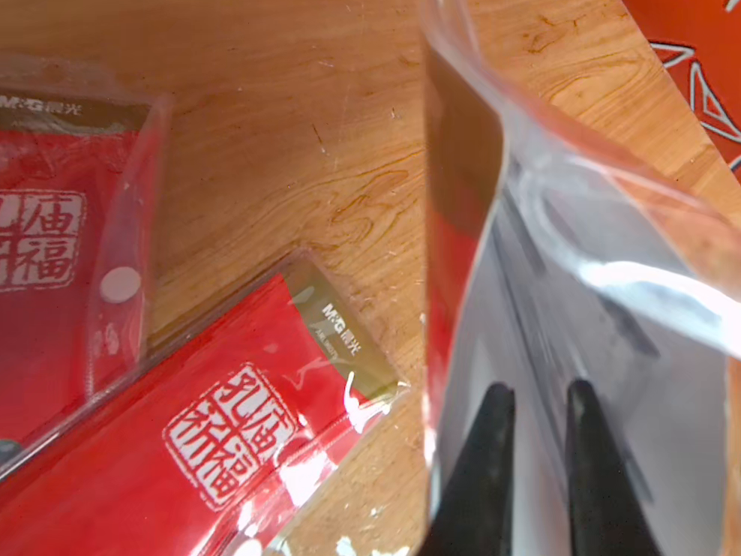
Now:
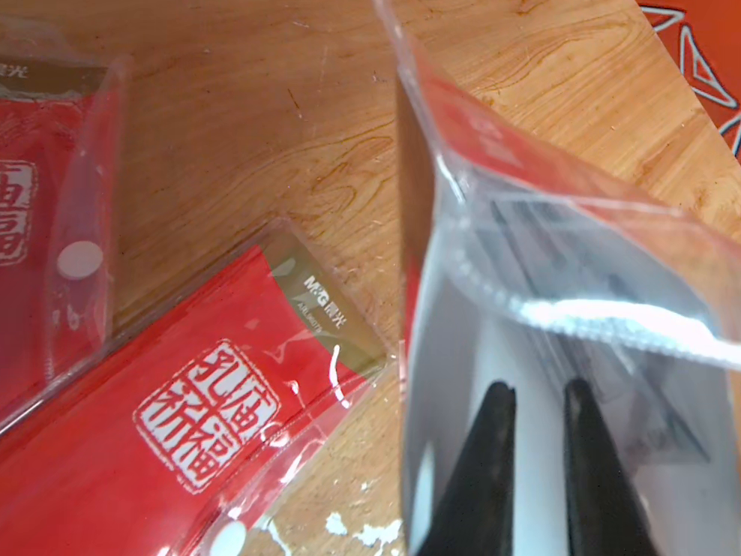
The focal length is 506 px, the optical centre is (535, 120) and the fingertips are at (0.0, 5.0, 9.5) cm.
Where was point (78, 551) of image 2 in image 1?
out of view
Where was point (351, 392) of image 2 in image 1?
[363, 418]
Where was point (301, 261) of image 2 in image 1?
[319, 289]
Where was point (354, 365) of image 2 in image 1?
[367, 392]
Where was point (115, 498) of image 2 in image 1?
[143, 512]
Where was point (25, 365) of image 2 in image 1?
[68, 382]
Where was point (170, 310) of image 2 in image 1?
[198, 333]
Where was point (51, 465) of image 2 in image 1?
[87, 477]
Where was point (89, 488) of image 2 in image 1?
[120, 501]
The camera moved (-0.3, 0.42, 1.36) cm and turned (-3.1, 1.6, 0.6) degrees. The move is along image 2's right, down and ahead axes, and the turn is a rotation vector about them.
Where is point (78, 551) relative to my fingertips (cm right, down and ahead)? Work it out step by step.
Same point in image 1: out of view, so can't triangulate
Depth ≈ 15.4 cm
Right of the camera ≈ -14.0 cm
Down from the camera ≈ 12.3 cm
Offset = (right, down, depth) - fingertips = (-14.0, 12.3, 15.4) - (0.0, 5.0, 9.5) = (-14.0, 7.3, 5.9) cm
Between the fingers? no
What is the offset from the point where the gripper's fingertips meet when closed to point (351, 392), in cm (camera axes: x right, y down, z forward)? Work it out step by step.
Same point in image 1: (363, 418)
Lens distortion: small
With the camera's turn undone = (363, 418) rotated by (3.1, -1.6, -0.6) degrees = (355, 387)
Disparity in y = 387 - 392 = -5 px, too small to triangulate
Depth ≈ 22.1 cm
Right of the camera ≈ -8.1 cm
Down from the camera ≈ 11.2 cm
Offset = (right, down, depth) - fingertips = (-8.1, 11.2, 22.1) - (0.0, 5.0, 9.5) = (-8.1, 6.2, 12.6) cm
Between the fingers? no
